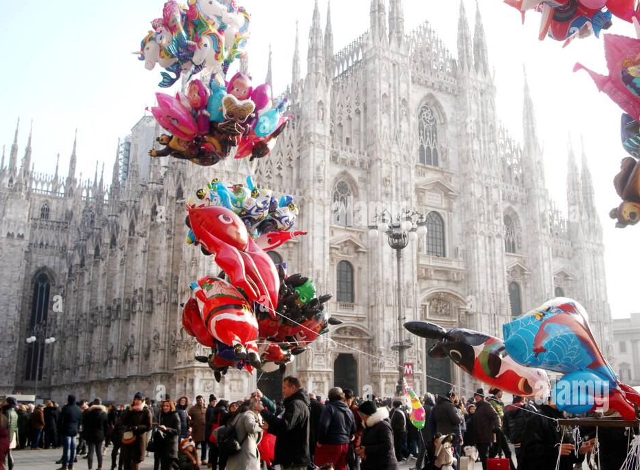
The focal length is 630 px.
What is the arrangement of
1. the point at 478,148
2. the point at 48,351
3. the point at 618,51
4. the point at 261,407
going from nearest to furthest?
the point at 618,51
the point at 261,407
the point at 478,148
the point at 48,351

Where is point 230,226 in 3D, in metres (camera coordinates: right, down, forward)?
(-1.22, -0.12, 8.73)

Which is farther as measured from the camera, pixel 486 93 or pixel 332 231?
pixel 486 93

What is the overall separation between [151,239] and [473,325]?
50.3ft

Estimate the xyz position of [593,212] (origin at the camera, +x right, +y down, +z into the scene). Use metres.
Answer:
(15.75, -1.32, 35.10)

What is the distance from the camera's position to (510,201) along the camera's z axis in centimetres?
3316

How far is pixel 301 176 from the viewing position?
27.1 m

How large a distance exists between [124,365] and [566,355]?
27409 mm

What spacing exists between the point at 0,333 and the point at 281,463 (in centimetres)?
3982

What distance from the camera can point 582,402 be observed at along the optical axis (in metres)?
4.57

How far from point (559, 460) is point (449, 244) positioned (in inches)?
1030

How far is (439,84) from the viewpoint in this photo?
105ft

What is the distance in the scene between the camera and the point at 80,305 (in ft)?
123

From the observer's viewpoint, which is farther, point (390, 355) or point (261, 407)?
point (390, 355)

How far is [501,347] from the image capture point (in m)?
5.34

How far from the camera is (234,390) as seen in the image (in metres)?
22.6

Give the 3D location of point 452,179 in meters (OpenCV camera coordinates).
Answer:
(6.78, -2.81, 31.61)

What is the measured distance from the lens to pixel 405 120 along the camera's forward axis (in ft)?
97.9

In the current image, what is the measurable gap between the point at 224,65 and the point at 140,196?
950 inches

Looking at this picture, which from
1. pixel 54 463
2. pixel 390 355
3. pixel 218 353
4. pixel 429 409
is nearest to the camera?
pixel 218 353

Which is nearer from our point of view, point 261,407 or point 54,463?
point 261,407

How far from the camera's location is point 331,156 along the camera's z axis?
28.1 m

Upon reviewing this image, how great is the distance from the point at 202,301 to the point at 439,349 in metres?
3.91
